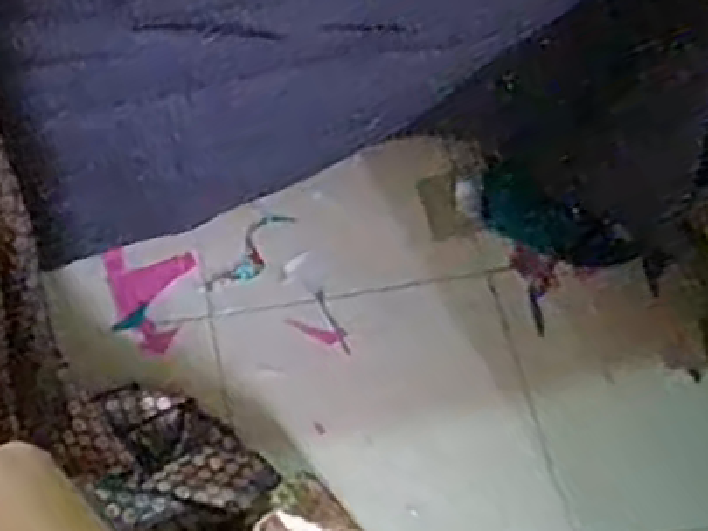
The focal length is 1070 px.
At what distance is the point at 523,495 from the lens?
1405 mm

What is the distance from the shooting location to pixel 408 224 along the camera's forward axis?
61.09 inches

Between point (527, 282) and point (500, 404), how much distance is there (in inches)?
6.98

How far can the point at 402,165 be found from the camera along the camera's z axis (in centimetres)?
156.4

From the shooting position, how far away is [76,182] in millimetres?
1229

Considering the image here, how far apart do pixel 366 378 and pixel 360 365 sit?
0.060 feet

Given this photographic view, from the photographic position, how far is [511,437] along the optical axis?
1.435 meters

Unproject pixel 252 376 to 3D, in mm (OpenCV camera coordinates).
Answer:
(-138, 148, 1419)

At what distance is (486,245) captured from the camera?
1.543 metres

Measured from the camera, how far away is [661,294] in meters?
1.454

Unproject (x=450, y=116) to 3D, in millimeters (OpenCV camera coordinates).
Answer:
(124, -204, 1527)

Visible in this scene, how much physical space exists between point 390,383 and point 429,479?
5.35 inches

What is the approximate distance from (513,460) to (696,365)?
0.846ft

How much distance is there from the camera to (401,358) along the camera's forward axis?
146.7cm

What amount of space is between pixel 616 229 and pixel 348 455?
45.0 cm

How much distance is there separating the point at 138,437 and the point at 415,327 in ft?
1.365

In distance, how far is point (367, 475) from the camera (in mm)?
1389

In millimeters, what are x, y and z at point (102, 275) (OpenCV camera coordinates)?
(-351, 13, 1459)
